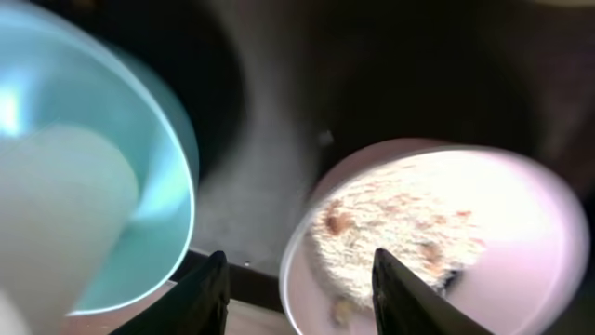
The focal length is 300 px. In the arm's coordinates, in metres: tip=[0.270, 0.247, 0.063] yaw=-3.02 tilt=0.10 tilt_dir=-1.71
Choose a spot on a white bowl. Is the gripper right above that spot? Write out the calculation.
White bowl: pixel (513, 292)
Going straight down, the gripper lands at: (292, 186)
Offset right in the image ≈ 0.105 m
Offset up in the image ≈ -0.039 m
Image right, in the arm's axes = (cos(yaw), sin(yaw)) = (cos(-3.02), sin(-3.02)) = (-0.993, -0.121)
Image up, in the arm's axes = (-sin(yaw), cos(yaw)) = (0.121, -0.993)
Move = offset right · image right + offset up · image up = 0.105 · (-0.993, -0.121) + (-0.039) · (0.121, -0.993) = (-0.109, 0.026) m
Target = tip + move = (0.270, 0.247) + (-0.109, 0.026) = (0.161, 0.273) m
Length of the move = √((-0.109)² + 0.026²) = 0.112 m
Lined up (within 0.02 m)? 0.112 ≥ 0.02, so no
